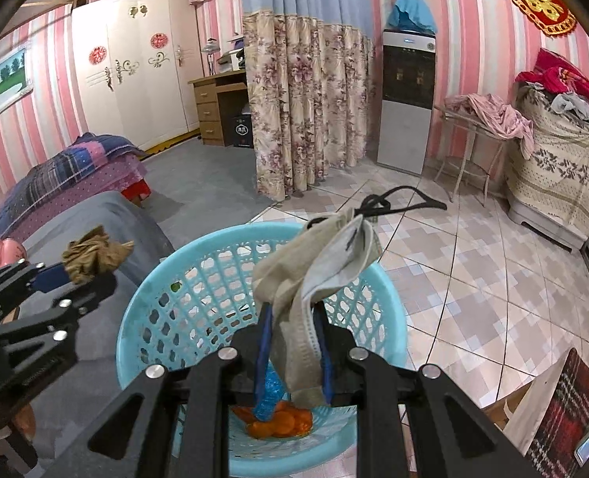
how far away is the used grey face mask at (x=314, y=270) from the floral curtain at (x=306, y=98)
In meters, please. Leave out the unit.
1.131

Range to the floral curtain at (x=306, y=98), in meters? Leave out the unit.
1.000

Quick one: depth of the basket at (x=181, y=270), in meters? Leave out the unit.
0.248

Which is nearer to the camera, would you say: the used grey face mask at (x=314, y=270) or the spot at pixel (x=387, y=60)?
used grey face mask at (x=314, y=270)

